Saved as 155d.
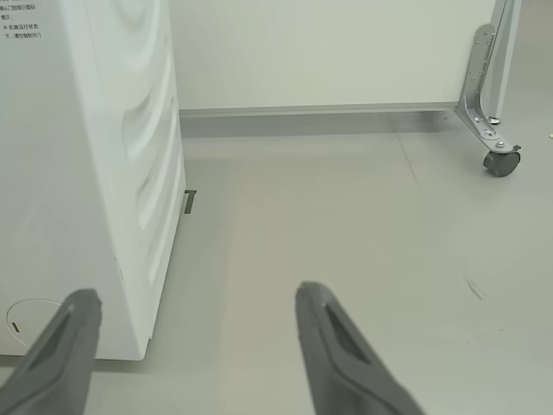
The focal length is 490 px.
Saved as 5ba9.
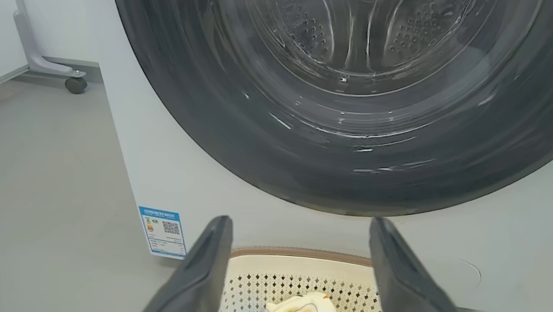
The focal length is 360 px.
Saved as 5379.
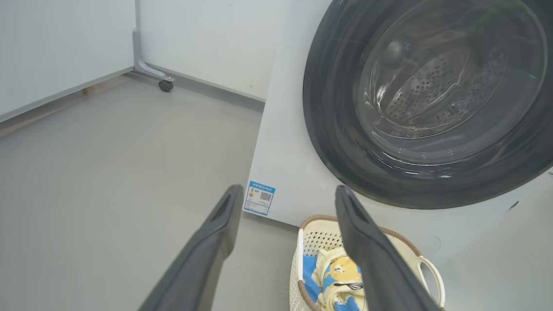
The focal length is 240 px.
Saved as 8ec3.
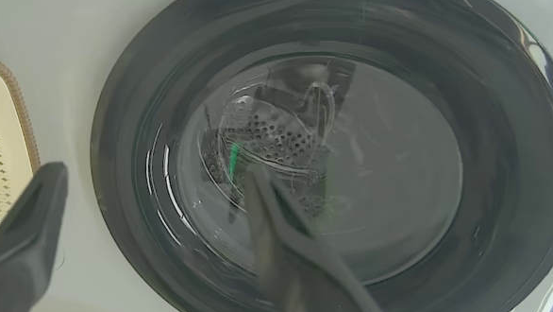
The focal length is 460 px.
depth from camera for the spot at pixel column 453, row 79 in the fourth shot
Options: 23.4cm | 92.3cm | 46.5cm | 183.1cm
46.5cm
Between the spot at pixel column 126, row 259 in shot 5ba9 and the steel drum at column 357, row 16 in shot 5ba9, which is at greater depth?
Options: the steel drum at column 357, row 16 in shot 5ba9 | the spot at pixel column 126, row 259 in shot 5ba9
the spot at pixel column 126, row 259 in shot 5ba9
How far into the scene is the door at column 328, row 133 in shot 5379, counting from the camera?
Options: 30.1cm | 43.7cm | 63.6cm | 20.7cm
43.7cm
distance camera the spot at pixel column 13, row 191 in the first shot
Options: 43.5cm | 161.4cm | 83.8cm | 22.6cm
43.5cm
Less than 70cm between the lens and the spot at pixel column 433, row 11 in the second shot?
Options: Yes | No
Yes
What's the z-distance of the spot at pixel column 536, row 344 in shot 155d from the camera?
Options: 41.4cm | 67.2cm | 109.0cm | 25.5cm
67.2cm
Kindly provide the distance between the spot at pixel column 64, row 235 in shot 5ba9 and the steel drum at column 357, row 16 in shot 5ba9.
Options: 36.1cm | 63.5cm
63.5cm
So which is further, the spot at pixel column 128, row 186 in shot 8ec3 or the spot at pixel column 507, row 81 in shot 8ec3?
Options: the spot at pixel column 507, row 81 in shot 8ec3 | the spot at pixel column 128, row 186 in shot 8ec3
the spot at pixel column 128, row 186 in shot 8ec3
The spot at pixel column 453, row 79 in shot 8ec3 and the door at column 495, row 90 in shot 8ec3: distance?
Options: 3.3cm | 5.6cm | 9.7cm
3.3cm
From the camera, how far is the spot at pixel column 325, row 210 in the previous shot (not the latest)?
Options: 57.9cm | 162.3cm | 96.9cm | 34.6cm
57.9cm
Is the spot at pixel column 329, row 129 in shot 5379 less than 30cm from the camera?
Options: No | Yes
No
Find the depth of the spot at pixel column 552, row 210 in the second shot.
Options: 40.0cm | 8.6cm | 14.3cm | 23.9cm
40.0cm
